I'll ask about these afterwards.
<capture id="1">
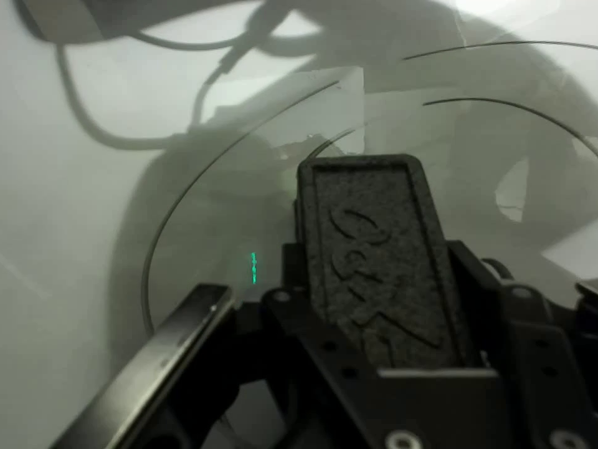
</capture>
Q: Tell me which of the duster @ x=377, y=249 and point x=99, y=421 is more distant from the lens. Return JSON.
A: {"value": "duster @ x=377, y=249"}
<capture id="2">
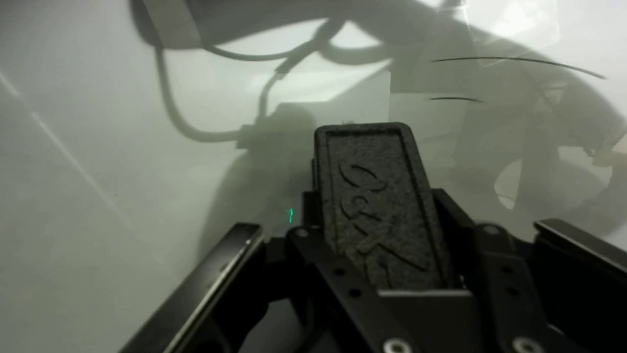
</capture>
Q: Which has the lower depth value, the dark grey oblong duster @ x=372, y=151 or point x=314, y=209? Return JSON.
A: {"value": "point x=314, y=209"}
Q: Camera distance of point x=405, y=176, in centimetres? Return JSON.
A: {"value_cm": 16.2}
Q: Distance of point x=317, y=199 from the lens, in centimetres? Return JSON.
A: {"value_cm": 15.2}
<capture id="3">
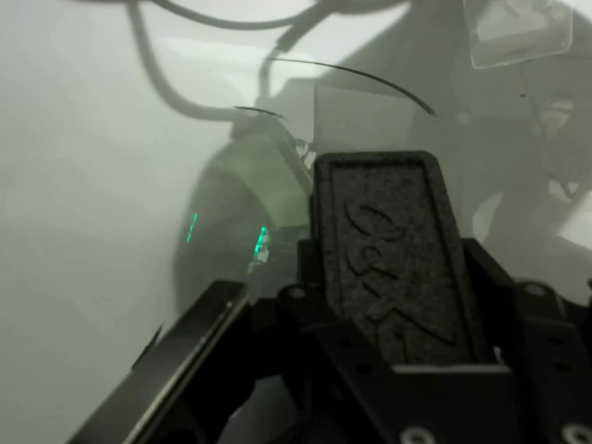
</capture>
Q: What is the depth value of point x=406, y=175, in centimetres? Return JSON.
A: {"value_cm": 17.4}
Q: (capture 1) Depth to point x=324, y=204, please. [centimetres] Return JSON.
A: {"value_cm": 16.7}
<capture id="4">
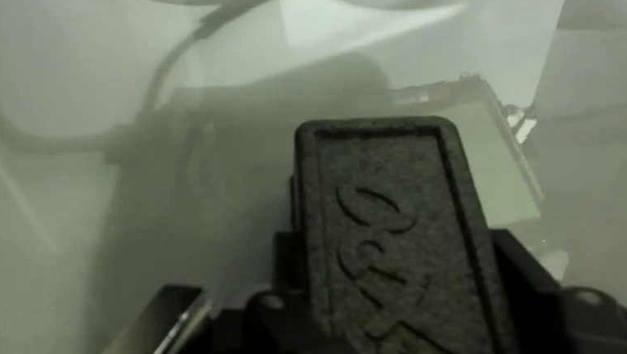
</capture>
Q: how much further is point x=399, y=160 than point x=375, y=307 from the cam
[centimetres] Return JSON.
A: {"value_cm": 3.2}
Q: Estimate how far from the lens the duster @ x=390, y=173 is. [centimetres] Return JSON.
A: {"value_cm": 17.1}
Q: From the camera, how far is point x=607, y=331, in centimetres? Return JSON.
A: {"value_cm": 10.8}
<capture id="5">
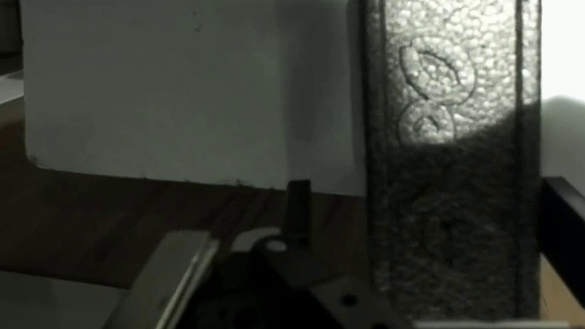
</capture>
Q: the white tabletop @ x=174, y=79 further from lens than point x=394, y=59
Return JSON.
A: {"value": true}
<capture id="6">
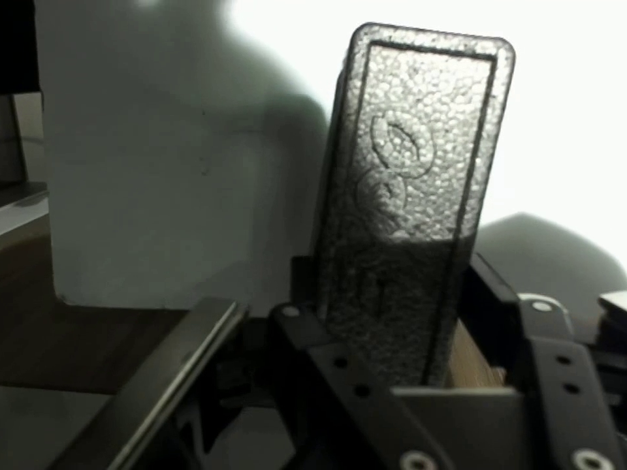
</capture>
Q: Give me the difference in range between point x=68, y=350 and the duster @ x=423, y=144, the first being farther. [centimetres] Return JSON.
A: {"value_cm": 33.2}
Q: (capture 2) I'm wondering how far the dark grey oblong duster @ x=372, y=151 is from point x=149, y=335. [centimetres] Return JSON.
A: {"value_cm": 12.2}
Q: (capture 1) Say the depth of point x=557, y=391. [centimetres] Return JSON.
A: {"value_cm": 8.0}
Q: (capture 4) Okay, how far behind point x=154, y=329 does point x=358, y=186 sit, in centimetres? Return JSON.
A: {"value_cm": 5.8}
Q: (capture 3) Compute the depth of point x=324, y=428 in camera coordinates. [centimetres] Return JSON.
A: {"value_cm": 8.0}
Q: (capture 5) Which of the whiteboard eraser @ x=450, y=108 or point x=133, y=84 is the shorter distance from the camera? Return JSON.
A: {"value": "whiteboard eraser @ x=450, y=108"}
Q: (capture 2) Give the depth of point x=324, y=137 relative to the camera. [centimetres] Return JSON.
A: {"value_cm": 17.4}
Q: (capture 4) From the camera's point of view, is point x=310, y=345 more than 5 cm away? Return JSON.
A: {"value": true}
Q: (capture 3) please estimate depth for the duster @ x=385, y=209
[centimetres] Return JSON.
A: {"value_cm": 16.5}
